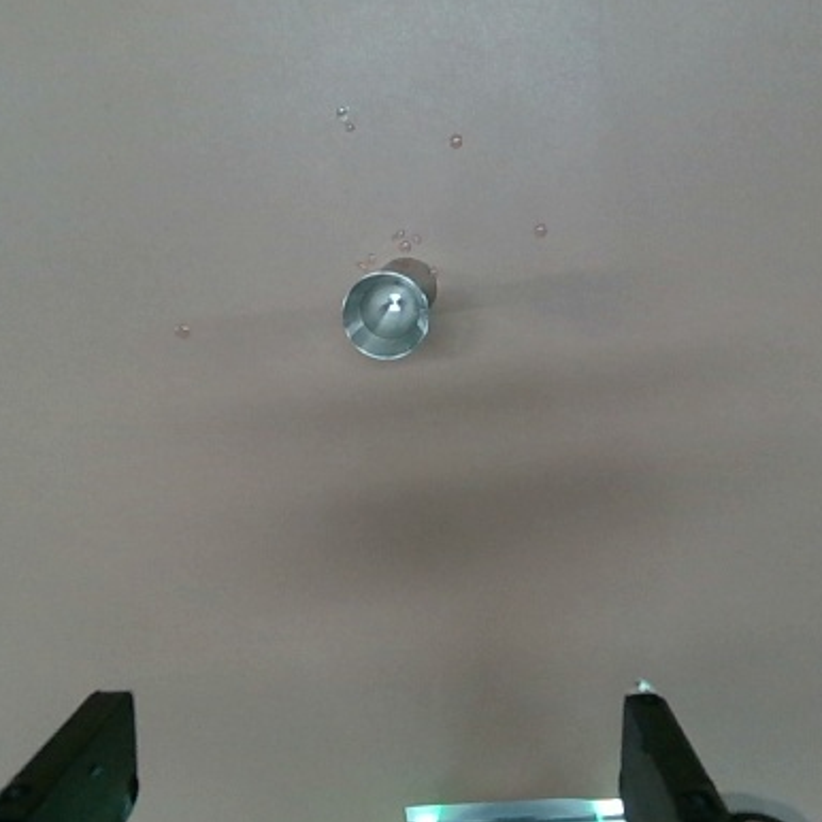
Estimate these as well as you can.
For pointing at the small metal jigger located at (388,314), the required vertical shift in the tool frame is up.
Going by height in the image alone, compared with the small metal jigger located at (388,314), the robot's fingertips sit lower.
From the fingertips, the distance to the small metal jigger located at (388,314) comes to 30.4 centimetres.
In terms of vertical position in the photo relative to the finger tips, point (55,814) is further down.
